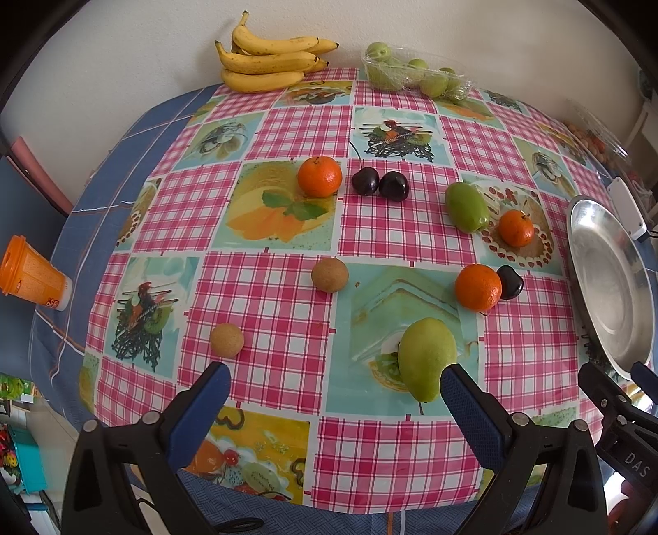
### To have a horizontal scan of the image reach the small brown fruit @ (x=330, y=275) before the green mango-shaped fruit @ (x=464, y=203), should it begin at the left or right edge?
left

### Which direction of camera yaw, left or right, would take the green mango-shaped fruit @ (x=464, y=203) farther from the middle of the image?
left

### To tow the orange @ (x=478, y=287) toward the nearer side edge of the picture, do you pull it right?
yes

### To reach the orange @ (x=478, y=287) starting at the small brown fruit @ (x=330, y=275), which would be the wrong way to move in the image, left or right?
left

